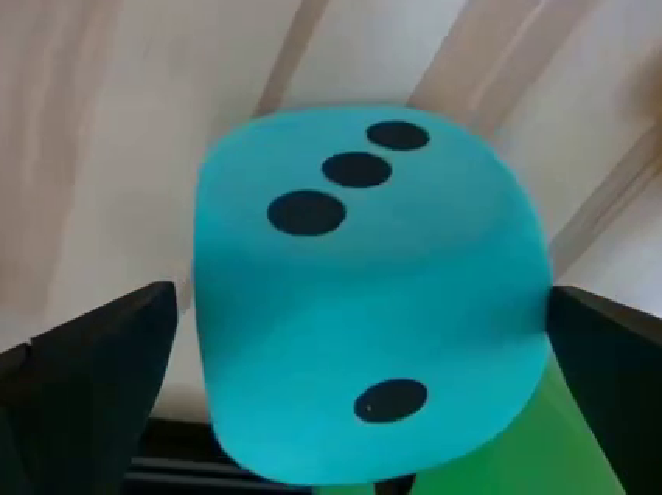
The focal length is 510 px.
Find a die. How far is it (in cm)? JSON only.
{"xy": [373, 272], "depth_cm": 9.7}
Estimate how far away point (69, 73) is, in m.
0.139
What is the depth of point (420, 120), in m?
0.145
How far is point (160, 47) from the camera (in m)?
0.139
